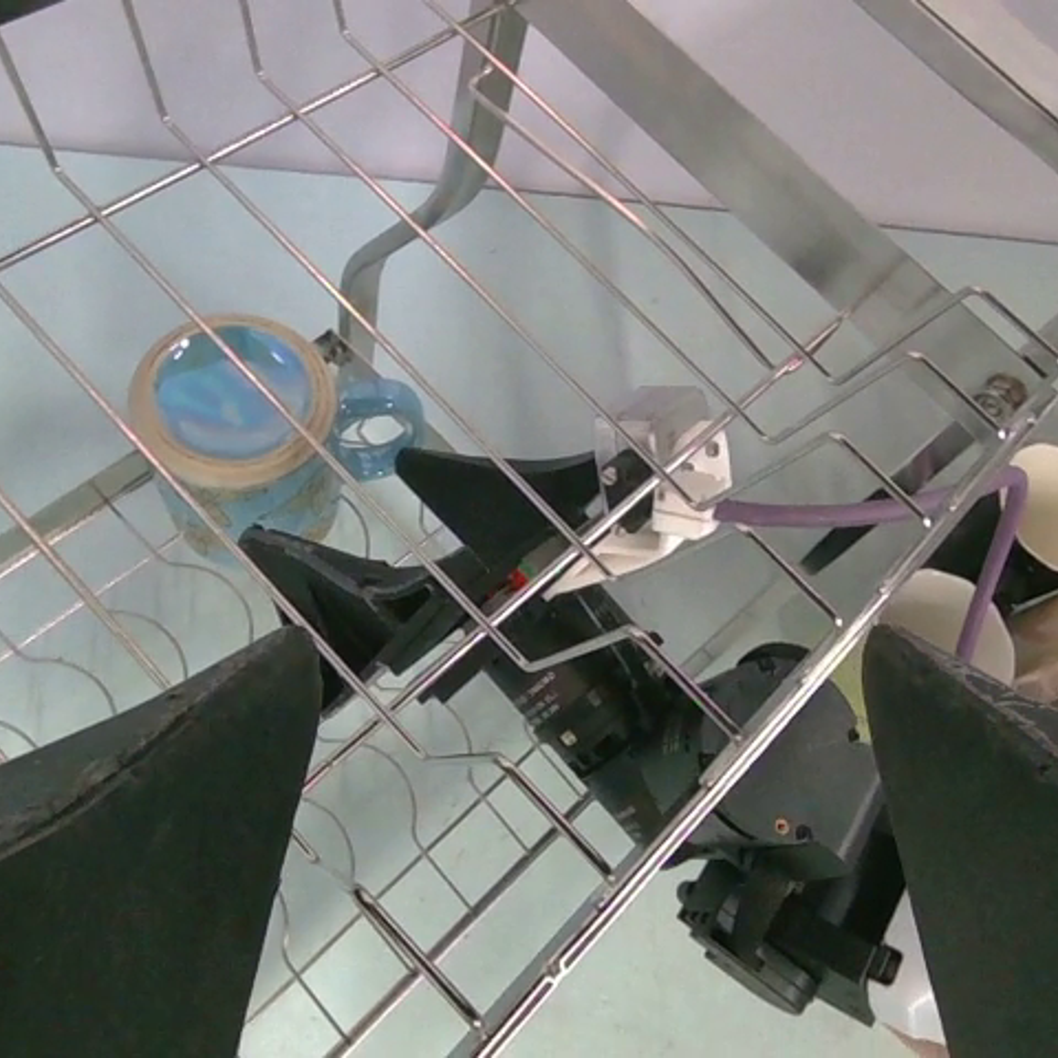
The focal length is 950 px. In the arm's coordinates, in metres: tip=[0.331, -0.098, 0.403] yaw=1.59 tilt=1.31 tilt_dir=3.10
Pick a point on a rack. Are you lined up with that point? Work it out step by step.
Rack: at (29, 627)
Spot straight below the gripper: (424, 858)
Offset right in the picture ≈ -0.196 m
Offset up in the picture ≈ 0.102 m
Picture right, in the arm's axes = (cos(yaw), sin(yaw)) = (cos(1.59), sin(1.59)) = (-0.019, 1.000)
Picture up, in the arm's axes = (-sin(yaw), cos(yaw)) = (-1.000, -0.019)
Move = offset right × picture right + offset up × picture up = -0.196 × (-0.019, 1.000) + 0.102 × (-1.000, -0.019) = (-0.098, -0.198) m
Target = tip + move = (0.331, -0.098) + (-0.098, -0.198) = (0.233, -0.296) m
Distance to move = √((-0.098)² + (-0.198)²) = 0.221 m
Lined up (within 0.02 m)? 0.221 ≥ 0.02, so no
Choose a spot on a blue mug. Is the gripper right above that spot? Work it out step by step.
Blue mug: at (250, 468)
Spot straight below the gripper: (424, 858)
Offset right in the picture ≈ -0.089 m
Offset up in the picture ≈ 0.141 m
Picture right, in the arm's axes = (cos(yaw), sin(yaw)) = (cos(1.59), sin(1.59)) = (-0.019, 1.000)
Picture up, in the arm's axes = (-sin(yaw), cos(yaw)) = (-1.000, -0.019)
Move = offset right × picture right + offset up × picture up = -0.089 × (-0.019, 1.000) + 0.141 × (-1.000, -0.019) = (-0.139, -0.092) m
Target = tip + move = (0.331, -0.098) + (-0.139, -0.092) = (0.192, -0.190) m
Distance to move = √((-0.139)² + (-0.092)²) = 0.167 m
Lined up (within 0.02 m)? 0.167 ≥ 0.02, so no
